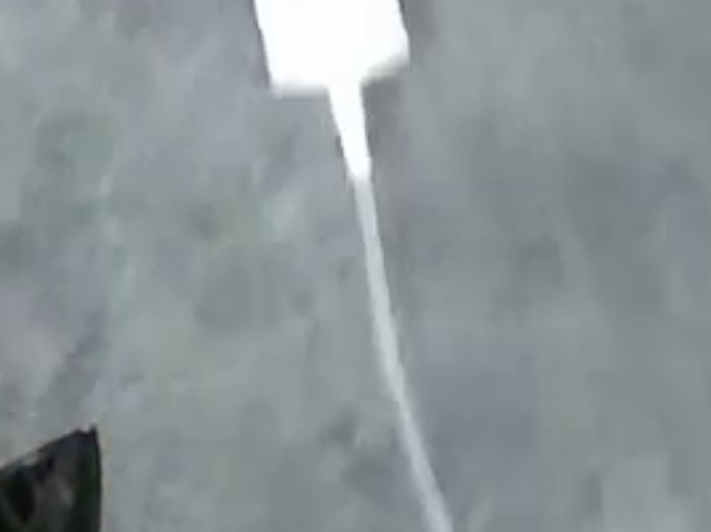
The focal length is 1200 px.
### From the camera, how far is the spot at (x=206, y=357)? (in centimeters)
22.5 centimeters.

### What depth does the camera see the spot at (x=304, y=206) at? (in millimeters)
The camera is 220 millimeters from the spot at (x=304, y=206).

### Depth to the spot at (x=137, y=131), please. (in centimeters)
Somewhere near 21.0 centimeters.

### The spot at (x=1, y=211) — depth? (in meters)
Looks like 0.209 meters.

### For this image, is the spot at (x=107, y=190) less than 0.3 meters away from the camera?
yep

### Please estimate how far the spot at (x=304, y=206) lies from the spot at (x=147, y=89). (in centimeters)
About 3.6 centimeters, straight-line.

